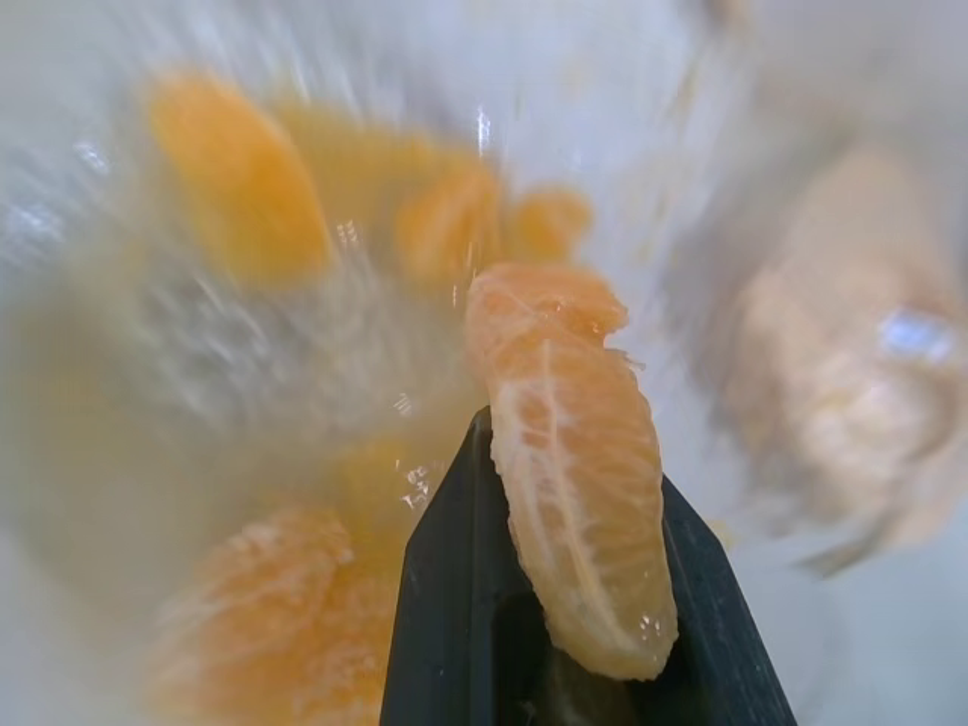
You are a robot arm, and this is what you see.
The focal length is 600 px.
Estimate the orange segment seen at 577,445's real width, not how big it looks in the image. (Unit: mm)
18 mm
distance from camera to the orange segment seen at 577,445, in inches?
2.5 in
